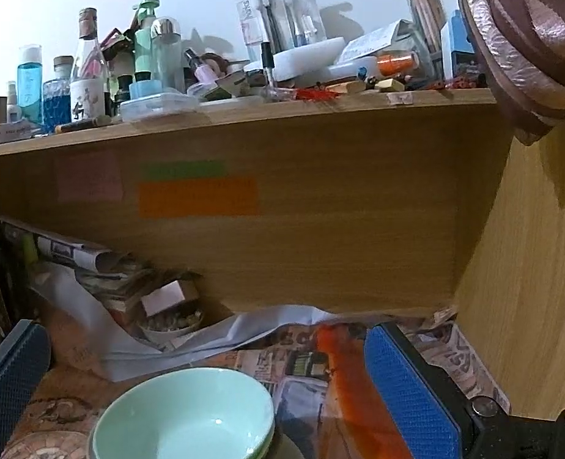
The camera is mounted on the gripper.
Question: Can you tell how far the surface at x=77, y=343 is from the camera? A rough figure will do. Write numbers in words.
Answer: Forty-eight centimetres

Question: Can you tell how far the surface at x=405, y=183 is from the camera? A rough figure will do. Write numbers in words.
Answer: Fifty-five centimetres

Question: Can you tell how far the surface at x=427, y=28 is from the camera? A rough figure will do. Write numbers in words.
Answer: Forty-three centimetres

Question: Can you tell how far the surface at x=187, y=85 is from the camera? A rough figure will do. Write numbers in words.
Answer: Forty-seven centimetres

Question: Can you tell how far the surface at x=178, y=238 is from the camera? A rough figure will do. Write numbers in words.
Answer: Sixty-two centimetres

